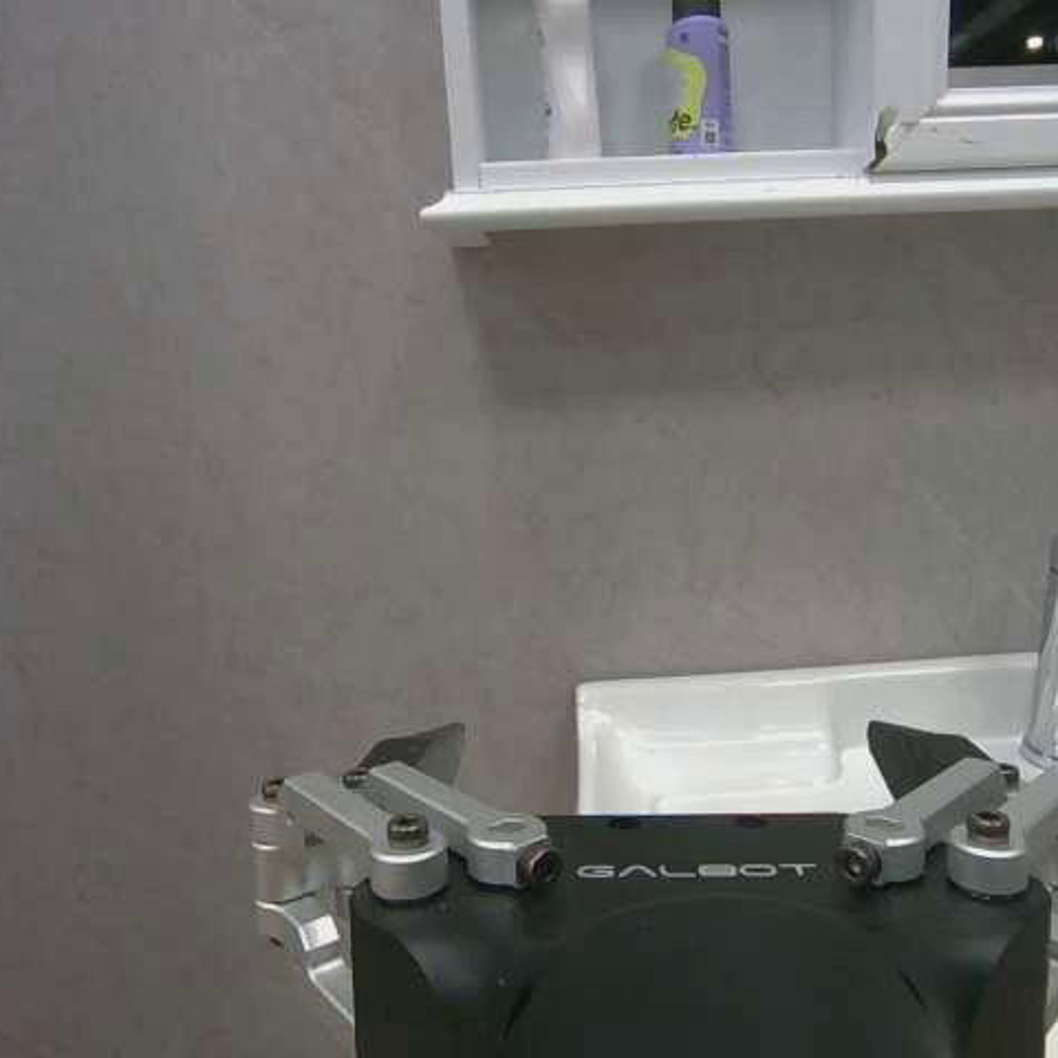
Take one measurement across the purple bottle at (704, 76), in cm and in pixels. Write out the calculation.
Physical span ≈ 3.8 cm
Edges: (676, 78), (731, 75)
Apparent span = √((731 - 676)² + (78 - 75)²) = 55 px
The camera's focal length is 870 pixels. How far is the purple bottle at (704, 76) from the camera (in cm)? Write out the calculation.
Distance from the camera = focal length × physical span / apparent span = 870 × 3.8 / 55 = 60.1 cm
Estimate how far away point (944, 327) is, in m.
0.690
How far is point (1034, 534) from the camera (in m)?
0.733
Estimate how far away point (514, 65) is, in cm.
63.2
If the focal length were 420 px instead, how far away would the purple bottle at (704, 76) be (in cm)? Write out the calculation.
Distance from the camera = focal length × physical span / apparent span = 420 × 3.8 / 55 = 29.0 cm
